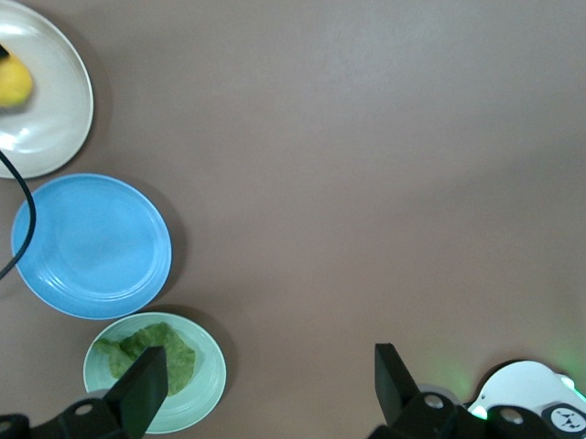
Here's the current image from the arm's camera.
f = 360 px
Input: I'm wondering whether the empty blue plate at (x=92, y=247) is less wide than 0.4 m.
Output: yes
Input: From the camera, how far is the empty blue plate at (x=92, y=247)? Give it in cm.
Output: 47.5 cm
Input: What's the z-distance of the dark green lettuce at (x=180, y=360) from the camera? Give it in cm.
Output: 51.5 cm
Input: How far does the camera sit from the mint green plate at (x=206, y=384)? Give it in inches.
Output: 20.9 in
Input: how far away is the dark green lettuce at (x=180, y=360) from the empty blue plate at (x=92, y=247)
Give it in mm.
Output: 204 mm
